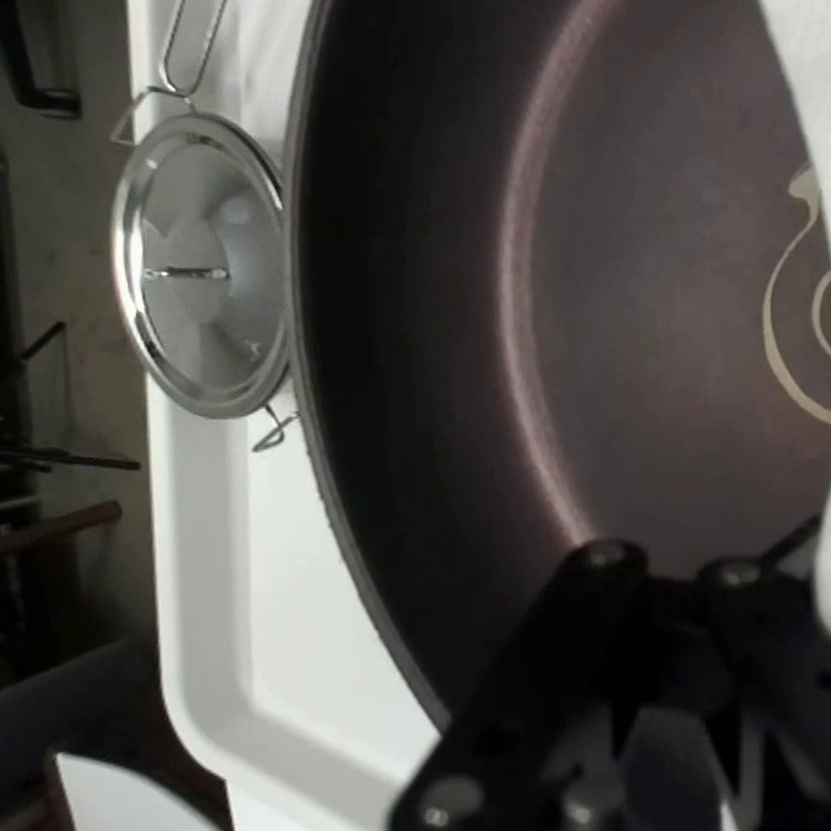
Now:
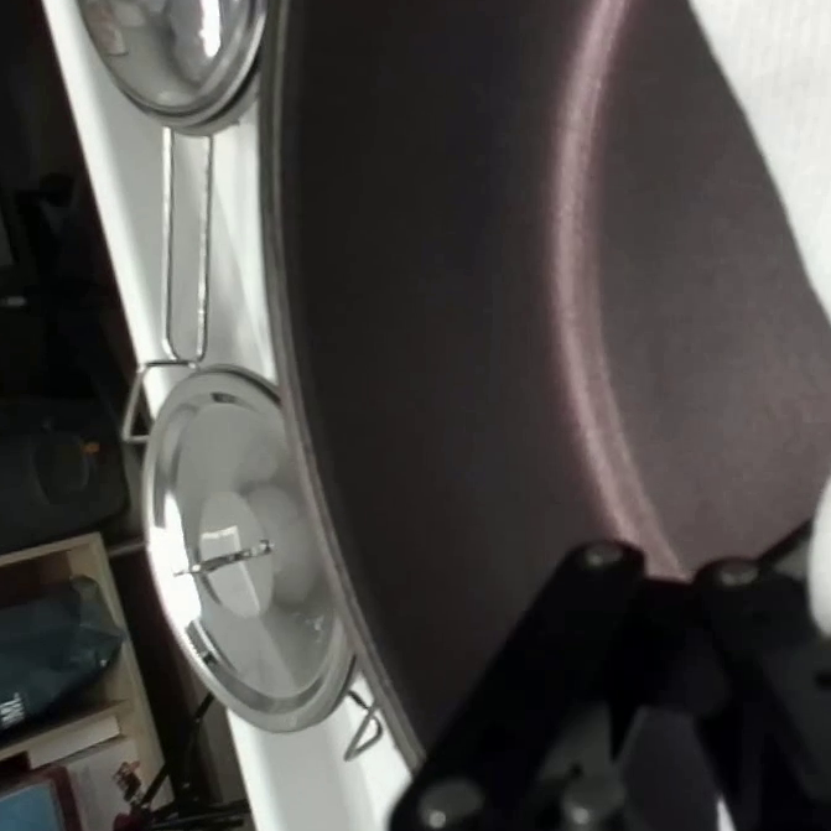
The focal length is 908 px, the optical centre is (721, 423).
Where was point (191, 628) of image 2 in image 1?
[138, 317]
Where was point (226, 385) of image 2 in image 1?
[214, 132]
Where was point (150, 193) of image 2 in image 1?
out of view
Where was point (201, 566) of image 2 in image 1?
[161, 270]
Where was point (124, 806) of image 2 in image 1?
out of view
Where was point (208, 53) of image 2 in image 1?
out of view
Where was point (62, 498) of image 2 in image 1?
out of view
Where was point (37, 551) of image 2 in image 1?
out of view
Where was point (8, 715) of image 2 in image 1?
out of view
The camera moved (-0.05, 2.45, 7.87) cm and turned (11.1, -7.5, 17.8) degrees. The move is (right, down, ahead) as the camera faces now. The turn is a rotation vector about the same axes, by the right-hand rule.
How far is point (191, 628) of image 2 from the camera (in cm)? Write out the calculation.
Match in image 1: (138, 317)
Lens distortion: small
Without the rotation = (138, 317) rotated by (-11.1, 7.5, -17.8) degrees = (308, 648)
Shift in x = 308 - 191 = 117 px
Pixels from centre = 308 - 721 = -413 px
Depth = (focal length * move right - pixels from centre * move ahead) / shift = (908 * (-0.05) - (-413) * 7.87) / 117 = (-45.4 - (-3250.31)) / 117 = 3204.91 / 117 = 27.4 cm
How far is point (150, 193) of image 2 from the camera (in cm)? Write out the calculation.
Match in image 1: out of view, so can't triangulate
Depth ~ 30.0 cm
